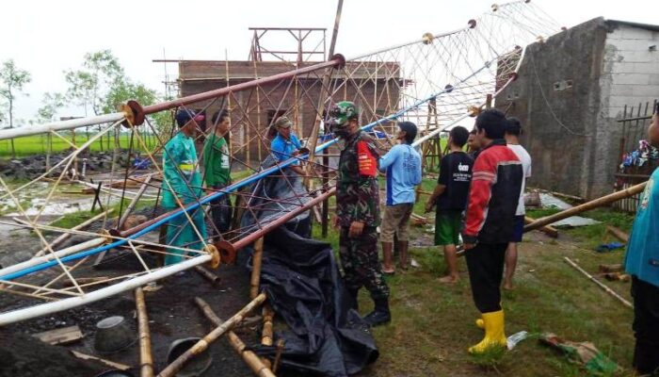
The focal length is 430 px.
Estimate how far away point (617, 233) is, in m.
5.643
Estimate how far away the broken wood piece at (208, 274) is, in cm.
418.9
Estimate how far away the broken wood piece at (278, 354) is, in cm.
254.9
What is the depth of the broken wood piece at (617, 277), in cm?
435.5
